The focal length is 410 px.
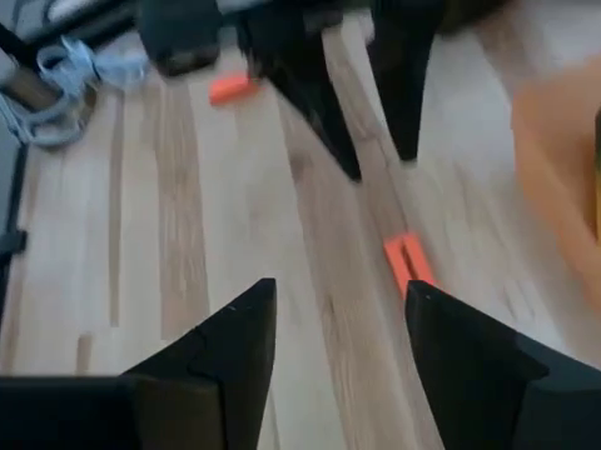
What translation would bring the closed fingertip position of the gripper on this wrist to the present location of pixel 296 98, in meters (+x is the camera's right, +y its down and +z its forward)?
(-0.013, -0.082, 0.094)

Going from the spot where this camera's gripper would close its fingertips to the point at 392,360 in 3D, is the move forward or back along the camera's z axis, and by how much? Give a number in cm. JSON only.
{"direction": "forward", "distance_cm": 15.3}

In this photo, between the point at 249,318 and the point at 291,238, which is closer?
the point at 249,318

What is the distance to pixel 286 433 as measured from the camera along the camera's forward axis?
10.54 inches

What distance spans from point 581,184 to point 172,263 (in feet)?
1.024

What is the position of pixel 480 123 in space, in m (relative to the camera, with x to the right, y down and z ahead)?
(0.135, -0.076, 0.302)

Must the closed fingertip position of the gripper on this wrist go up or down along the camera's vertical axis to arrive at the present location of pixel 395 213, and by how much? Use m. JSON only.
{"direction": "up", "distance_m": 0.027}

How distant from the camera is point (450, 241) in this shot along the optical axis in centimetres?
27.7

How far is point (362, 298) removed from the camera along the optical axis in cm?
28.4

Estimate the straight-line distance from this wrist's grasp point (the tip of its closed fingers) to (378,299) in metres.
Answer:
0.179

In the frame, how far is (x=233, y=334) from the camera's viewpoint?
73mm

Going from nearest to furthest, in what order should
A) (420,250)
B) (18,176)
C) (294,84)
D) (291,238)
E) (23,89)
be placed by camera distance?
(294,84)
(420,250)
(291,238)
(23,89)
(18,176)

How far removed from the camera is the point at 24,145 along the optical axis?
50.4cm

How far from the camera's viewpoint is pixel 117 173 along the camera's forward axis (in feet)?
1.390

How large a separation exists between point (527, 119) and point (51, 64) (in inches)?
19.69

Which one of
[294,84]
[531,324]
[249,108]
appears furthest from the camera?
[249,108]

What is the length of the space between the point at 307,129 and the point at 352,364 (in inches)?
7.85

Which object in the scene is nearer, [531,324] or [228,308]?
[228,308]

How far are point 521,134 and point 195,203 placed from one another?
263 mm

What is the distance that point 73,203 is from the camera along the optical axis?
430mm

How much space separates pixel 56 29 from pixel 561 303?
25.56 inches

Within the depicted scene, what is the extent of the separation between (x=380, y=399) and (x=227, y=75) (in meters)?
0.337

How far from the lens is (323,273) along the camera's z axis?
0.989 feet

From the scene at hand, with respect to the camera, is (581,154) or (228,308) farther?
(581,154)

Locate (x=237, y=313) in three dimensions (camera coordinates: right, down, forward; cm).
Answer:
(-1.3, 1.8, 8.3)

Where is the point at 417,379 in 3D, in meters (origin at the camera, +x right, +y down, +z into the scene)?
(0.073, 0.097, 0.253)

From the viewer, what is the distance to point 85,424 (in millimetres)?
35
